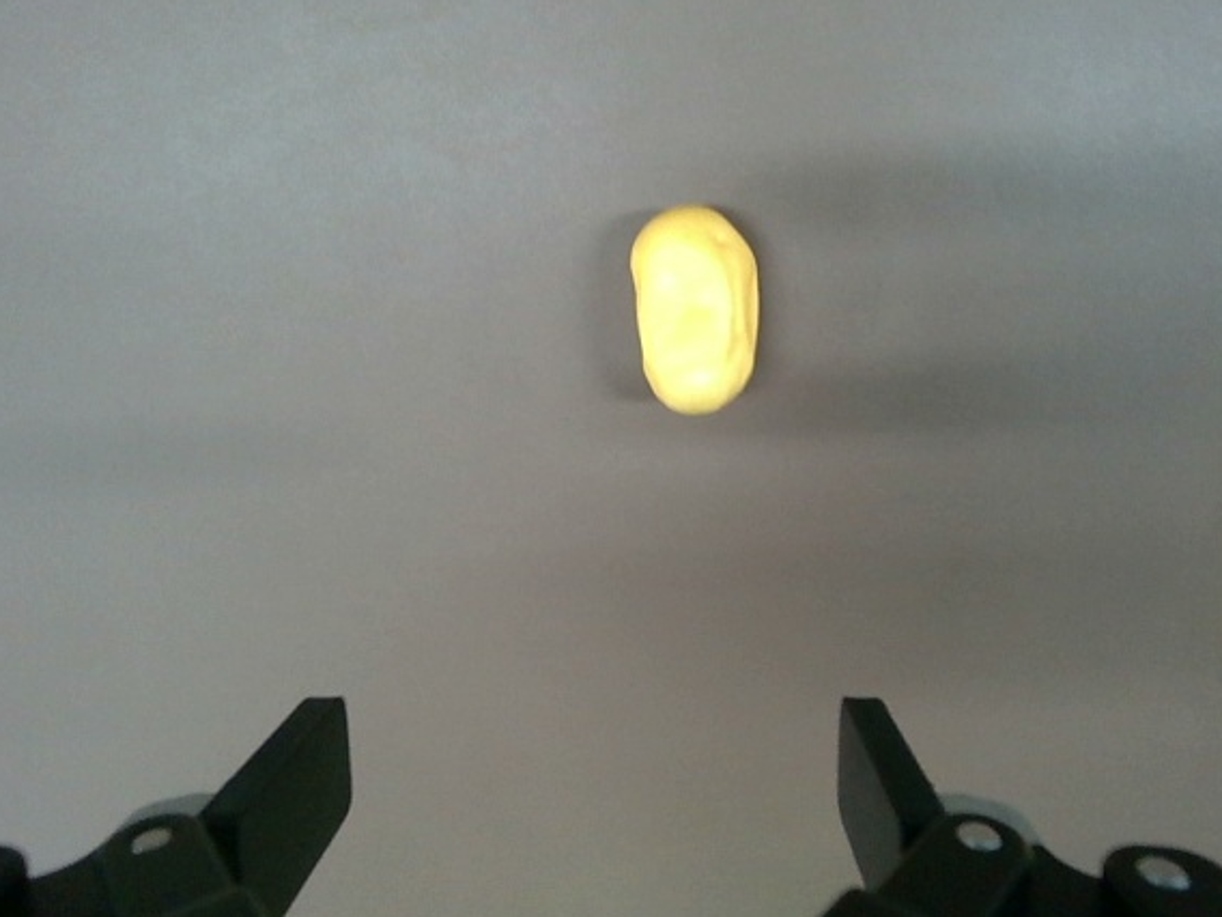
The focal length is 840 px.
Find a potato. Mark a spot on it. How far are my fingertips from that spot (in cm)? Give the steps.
Where the fingertips would meet: at (595, 752), depth ≈ 16.4 cm
Potato: at (695, 311), depth ≈ 34.3 cm
Ahead = object depth - fingertip depth = 34.3 - 16.4 = 17.9 cm
Right of the fingertips ≈ 3.0 cm
Down from the fingertips ≈ -11.4 cm
Total distance = √(ahead² + right² + down²) = √(17.9² + 3.0² + (-11.4)²) = 21.4 cm
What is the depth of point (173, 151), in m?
0.390
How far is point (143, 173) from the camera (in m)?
0.394
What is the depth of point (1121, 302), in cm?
40.0
